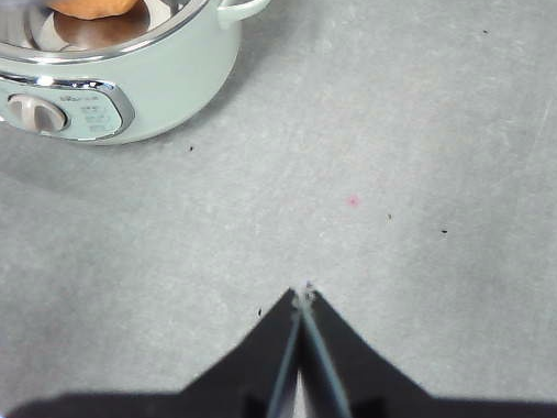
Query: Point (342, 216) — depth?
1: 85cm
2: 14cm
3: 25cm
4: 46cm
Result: 4
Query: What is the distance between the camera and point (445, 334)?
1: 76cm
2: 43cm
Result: 2
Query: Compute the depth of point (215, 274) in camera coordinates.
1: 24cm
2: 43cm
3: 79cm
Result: 2
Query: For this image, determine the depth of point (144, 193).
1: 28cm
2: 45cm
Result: 2
